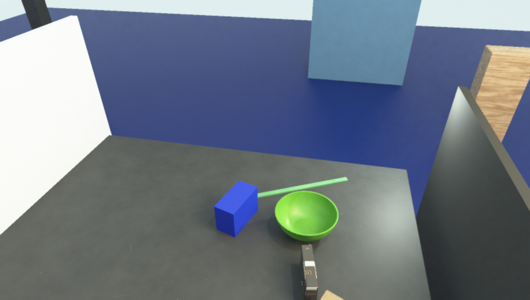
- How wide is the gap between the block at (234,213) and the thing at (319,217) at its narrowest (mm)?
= 60
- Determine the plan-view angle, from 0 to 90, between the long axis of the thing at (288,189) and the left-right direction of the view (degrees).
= 15
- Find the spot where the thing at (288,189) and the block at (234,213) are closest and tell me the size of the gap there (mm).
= 35
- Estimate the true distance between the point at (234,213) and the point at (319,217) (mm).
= 220
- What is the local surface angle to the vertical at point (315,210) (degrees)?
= 43
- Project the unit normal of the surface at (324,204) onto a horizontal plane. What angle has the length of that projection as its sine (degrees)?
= 68
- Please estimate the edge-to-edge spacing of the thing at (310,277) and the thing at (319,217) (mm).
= 34
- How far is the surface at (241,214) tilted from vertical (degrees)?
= 0
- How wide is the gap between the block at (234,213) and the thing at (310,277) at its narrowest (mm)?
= 167
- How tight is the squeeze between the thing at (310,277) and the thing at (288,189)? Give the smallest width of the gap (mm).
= 237
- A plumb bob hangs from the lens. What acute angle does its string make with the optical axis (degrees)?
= 56
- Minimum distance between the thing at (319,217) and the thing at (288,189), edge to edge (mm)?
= 77
